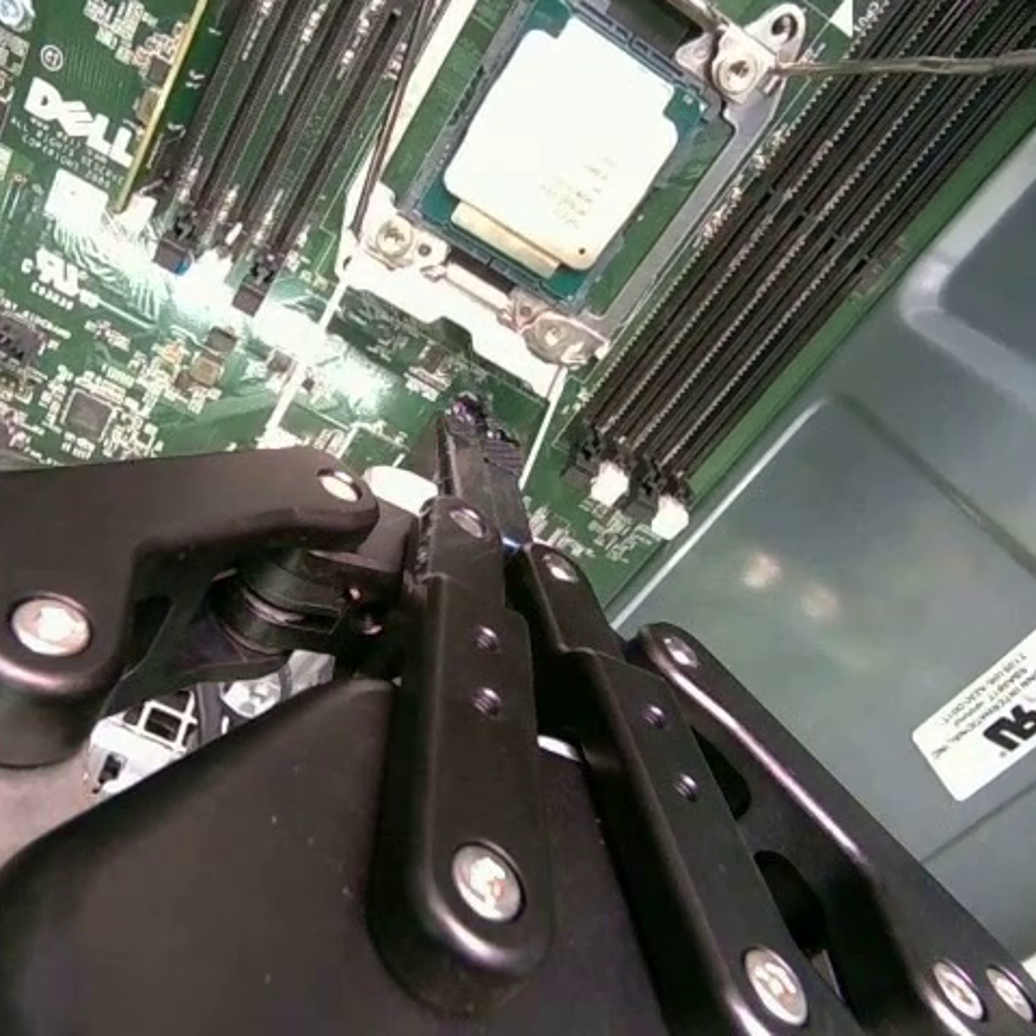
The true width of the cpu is 4.2 cm.
